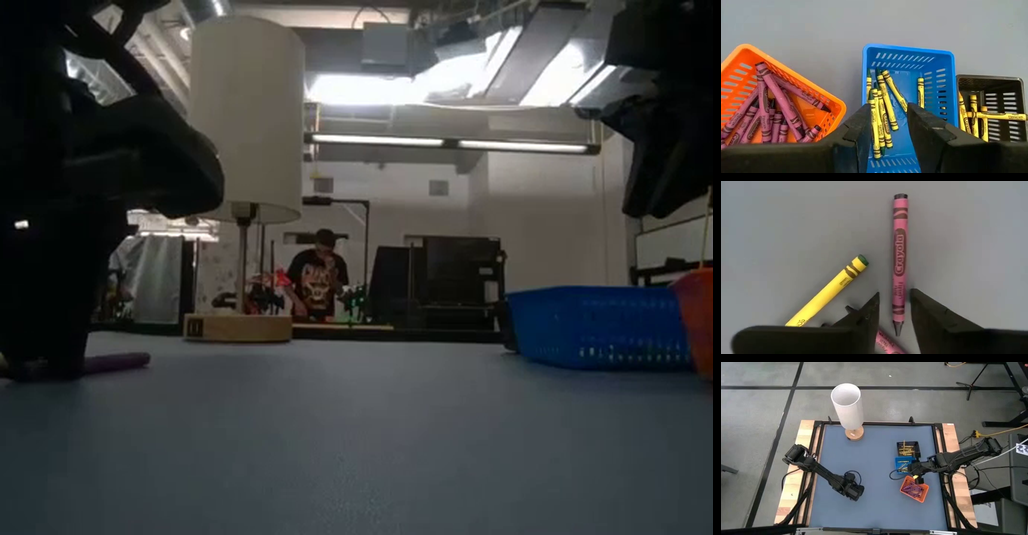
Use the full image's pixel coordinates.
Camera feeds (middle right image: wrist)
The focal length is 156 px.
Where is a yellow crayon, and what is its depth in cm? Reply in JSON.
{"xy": [829, 291], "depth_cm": 9.7}
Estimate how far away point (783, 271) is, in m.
0.10
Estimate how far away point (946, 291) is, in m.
0.11
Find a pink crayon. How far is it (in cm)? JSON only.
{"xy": [899, 253], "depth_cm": 9.7}
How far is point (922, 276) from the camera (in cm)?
10.8
